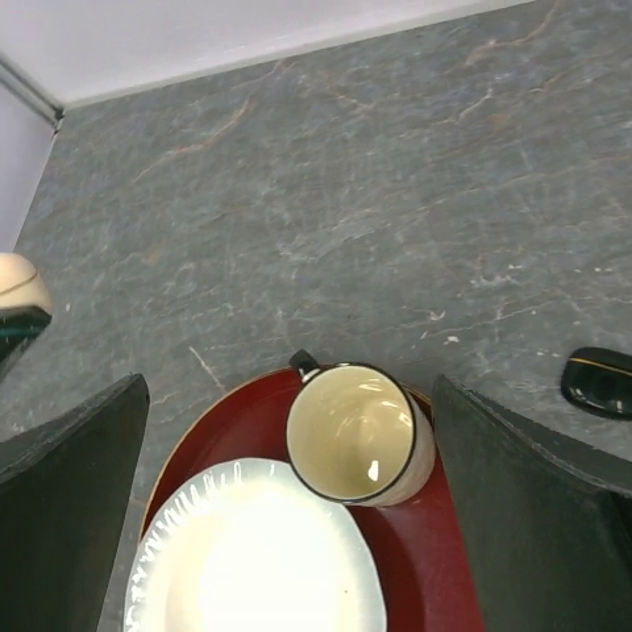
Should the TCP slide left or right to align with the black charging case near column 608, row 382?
Right, I think.
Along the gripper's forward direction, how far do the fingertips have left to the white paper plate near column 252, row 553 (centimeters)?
Something like 3.7 centimeters.
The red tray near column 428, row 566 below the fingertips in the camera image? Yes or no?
Yes.
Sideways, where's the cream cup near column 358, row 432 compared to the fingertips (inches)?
Roughly 2.1 inches right for the cream cup near column 358, row 432.
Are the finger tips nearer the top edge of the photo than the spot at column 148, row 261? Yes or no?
No.
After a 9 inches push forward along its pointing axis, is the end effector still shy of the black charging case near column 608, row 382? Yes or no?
no
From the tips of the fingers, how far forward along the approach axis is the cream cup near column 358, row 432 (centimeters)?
The cream cup near column 358, row 432: 11.1 centimeters.
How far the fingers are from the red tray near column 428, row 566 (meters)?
The fingertips are 0.273 meters from the red tray near column 428, row 566.
